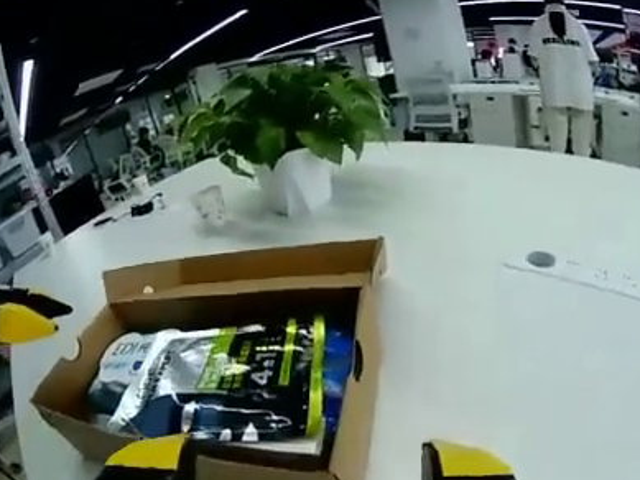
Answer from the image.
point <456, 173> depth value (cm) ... 72.8
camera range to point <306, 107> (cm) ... 58.8
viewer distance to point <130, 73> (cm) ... 507.6
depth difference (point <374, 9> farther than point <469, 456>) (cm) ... 498.6
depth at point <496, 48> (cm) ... 489.5
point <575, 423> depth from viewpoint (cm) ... 18.6
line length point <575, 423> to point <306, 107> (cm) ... 58.9
